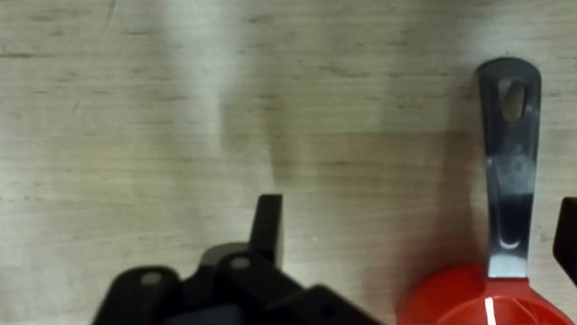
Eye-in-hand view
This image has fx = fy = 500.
### i need the depth for pixel x=478, y=113
Use metres. Reply in plain English.
That's 0.166 meters.

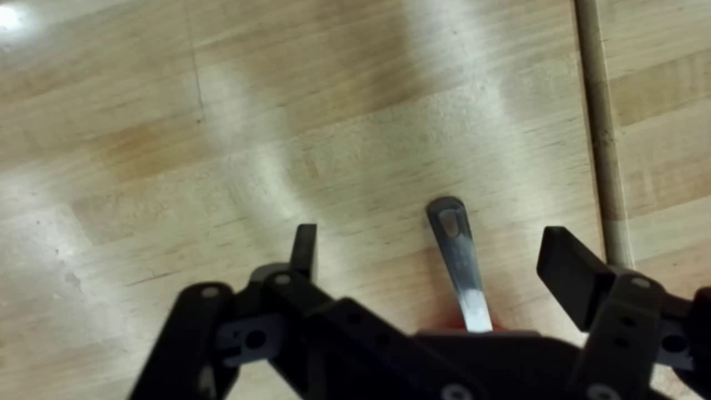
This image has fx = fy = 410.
### i need the depth for pixel x=102, y=199
Use metres. Reply in plain English.
That's 0.210 meters.

